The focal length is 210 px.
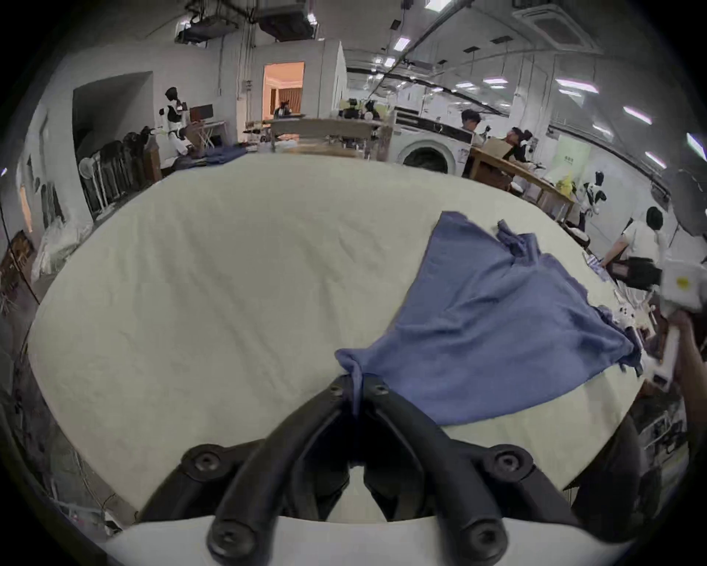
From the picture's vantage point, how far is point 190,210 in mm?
351

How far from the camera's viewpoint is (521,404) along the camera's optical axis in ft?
0.45

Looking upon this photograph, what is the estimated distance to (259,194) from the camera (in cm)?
42.7

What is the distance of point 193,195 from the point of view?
41.0cm

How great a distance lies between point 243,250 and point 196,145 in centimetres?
456.5

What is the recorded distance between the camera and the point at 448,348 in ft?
0.58

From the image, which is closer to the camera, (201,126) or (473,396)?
(473,396)

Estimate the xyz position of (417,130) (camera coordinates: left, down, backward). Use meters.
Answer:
(-0.416, -0.997, -1.097)

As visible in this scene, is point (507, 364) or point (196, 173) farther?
point (196, 173)

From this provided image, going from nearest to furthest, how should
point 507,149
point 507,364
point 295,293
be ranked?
point 507,364 < point 295,293 < point 507,149

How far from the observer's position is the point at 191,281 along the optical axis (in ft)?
0.73

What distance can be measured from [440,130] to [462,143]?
0.628 feet

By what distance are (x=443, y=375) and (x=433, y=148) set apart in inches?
59.46

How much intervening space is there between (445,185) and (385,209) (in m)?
0.45

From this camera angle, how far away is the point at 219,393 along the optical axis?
0.468 ft

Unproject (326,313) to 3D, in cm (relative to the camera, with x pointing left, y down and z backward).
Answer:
(2.9, 3.1, -22.1)

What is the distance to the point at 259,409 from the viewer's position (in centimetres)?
14.2

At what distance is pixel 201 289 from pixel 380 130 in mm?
1448

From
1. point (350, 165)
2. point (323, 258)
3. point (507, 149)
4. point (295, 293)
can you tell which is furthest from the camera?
point (507, 149)

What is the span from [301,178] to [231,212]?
25.5 centimetres

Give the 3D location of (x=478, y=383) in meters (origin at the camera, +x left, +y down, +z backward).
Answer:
(-0.113, 0.090, -0.154)

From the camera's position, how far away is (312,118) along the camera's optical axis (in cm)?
106.1

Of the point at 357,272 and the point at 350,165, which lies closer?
the point at 357,272
